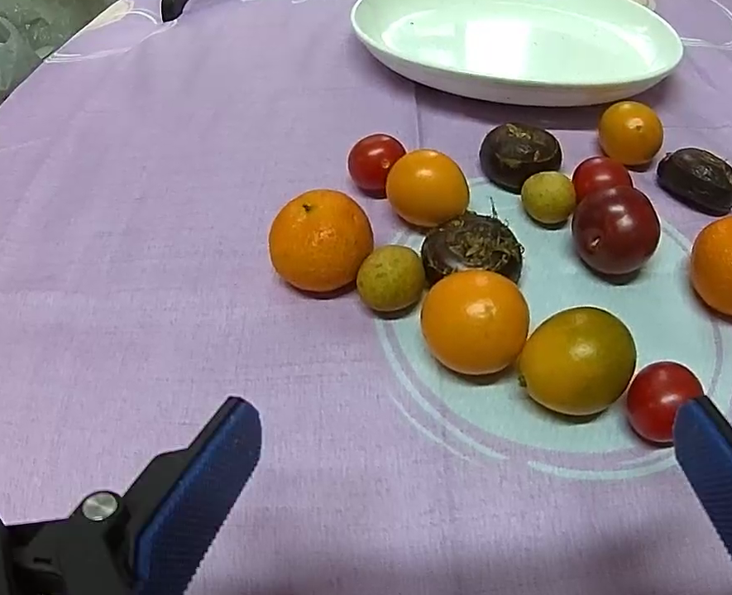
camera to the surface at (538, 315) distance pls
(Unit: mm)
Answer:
199 millimeters
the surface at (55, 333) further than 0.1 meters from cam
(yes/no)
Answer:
yes
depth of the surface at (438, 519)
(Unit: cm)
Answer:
15.1 centimeters
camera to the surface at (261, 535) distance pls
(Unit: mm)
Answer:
154 millimeters
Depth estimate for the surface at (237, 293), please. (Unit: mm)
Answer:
220 millimeters
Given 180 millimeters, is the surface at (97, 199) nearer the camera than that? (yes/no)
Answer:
no
